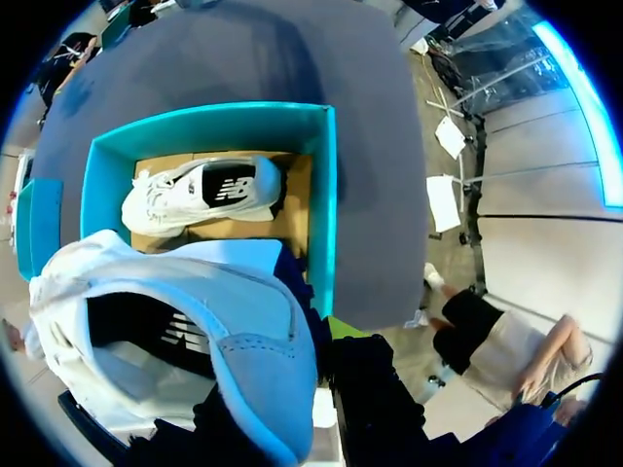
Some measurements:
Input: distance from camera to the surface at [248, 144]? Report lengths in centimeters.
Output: 28.9 centimeters
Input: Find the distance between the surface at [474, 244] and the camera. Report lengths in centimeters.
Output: 128.2 centimeters
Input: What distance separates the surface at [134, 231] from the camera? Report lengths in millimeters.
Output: 249 millimeters
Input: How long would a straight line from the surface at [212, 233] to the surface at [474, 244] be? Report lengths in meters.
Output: 1.786 meters
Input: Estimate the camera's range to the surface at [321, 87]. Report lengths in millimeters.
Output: 327 millimeters
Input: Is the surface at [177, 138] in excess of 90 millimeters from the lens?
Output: Yes
